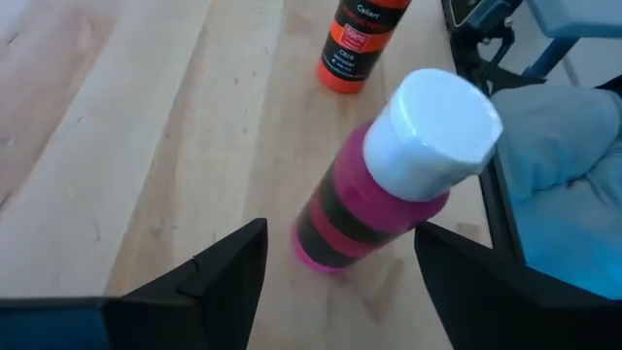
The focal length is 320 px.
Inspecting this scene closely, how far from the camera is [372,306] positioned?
5.81 inches

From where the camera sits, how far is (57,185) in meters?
0.134

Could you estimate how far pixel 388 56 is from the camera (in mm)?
235

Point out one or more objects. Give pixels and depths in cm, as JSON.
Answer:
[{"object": "orange paint bottle", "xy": [359, 44], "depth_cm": 16.7}, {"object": "pink paint bottle", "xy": [390, 185], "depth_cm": 7.6}]

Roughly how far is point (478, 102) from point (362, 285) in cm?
10.6

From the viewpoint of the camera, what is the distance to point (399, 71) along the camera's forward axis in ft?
0.758

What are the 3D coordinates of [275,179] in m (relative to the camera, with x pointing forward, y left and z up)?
(0.164, 0.020, -0.001)

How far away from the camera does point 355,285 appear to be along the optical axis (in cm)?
15.0

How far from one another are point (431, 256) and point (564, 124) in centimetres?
46.4

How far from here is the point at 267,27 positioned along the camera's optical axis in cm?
21.4

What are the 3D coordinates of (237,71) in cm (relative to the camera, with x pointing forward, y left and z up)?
(19.0, 4.6, 6.4)

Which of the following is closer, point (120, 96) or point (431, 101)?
point (431, 101)

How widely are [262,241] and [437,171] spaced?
0.056m

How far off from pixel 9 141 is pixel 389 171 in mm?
164

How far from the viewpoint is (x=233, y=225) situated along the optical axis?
148 millimetres

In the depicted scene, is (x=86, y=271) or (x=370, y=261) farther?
(x=370, y=261)

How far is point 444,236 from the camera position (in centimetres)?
9.0
